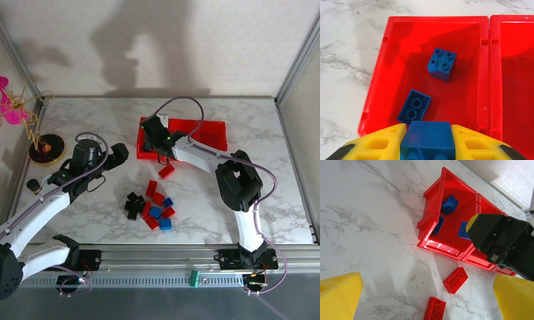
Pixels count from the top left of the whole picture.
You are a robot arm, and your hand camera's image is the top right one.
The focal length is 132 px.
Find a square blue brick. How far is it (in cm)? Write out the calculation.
Pixel: (442, 65)
Edge pixels: (429, 60), (452, 67)
Size in the image = sqrt((452 - 429)**2 + (67 - 60)**2) = 24 px
Actual size ~ 3.2 cm
Depth = focal length * actual size / size in the image = 132 * 3.2 / 24 = 17.6 cm
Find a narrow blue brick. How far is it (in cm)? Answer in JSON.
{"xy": [414, 106], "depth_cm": 18.1}
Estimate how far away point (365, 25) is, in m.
0.276
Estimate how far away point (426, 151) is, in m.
0.070
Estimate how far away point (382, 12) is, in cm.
27.9
